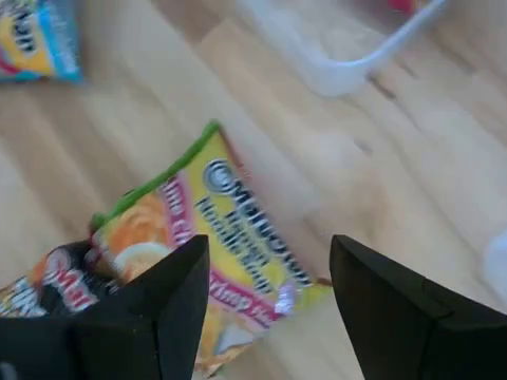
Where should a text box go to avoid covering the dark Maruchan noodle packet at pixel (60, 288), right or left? right
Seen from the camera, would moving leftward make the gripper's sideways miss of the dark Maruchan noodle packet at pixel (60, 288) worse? no
